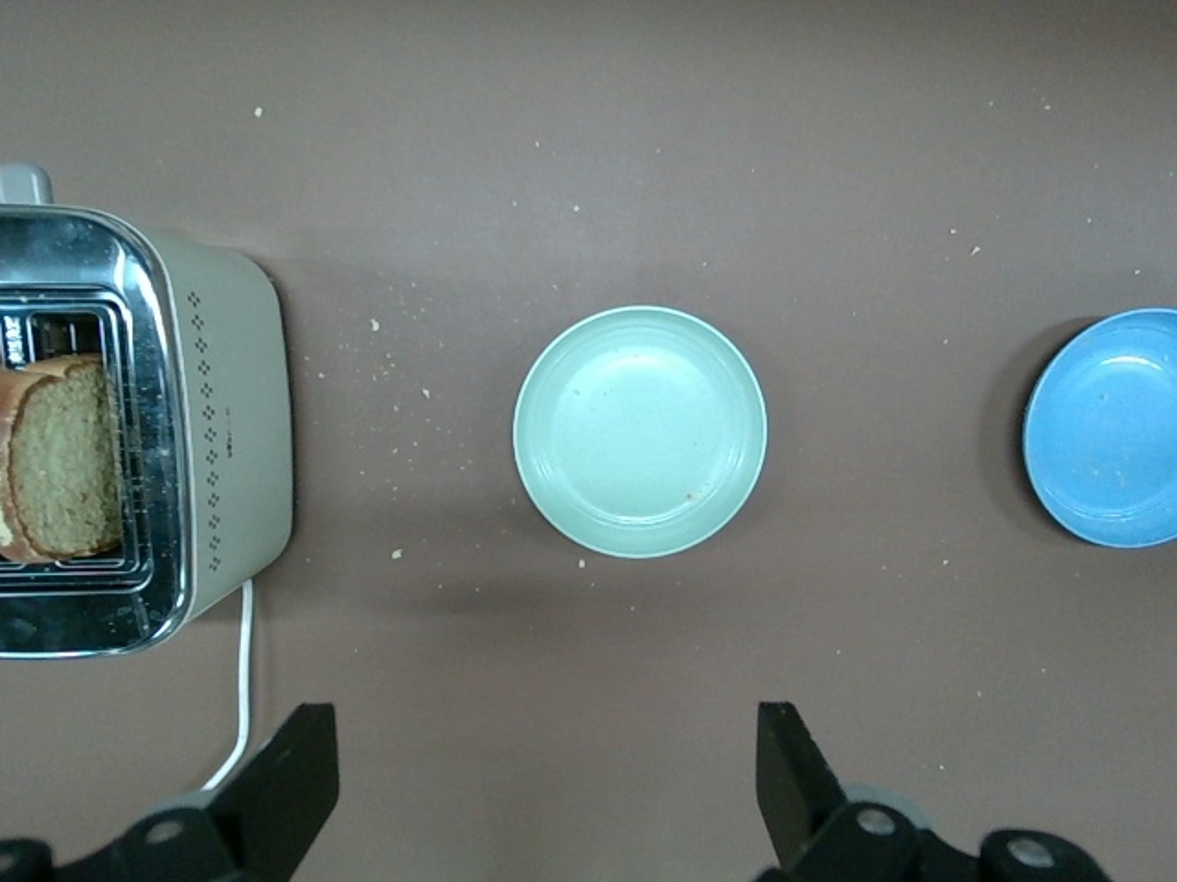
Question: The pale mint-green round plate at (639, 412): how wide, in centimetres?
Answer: 19.8 cm.

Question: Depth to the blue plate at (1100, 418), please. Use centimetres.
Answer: 58.9 cm.

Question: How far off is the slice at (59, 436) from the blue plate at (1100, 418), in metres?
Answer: 0.733 m.

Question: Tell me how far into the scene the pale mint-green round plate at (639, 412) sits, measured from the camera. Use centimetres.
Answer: 57.3 cm.

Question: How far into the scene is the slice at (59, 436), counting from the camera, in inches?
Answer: 14.3 in.

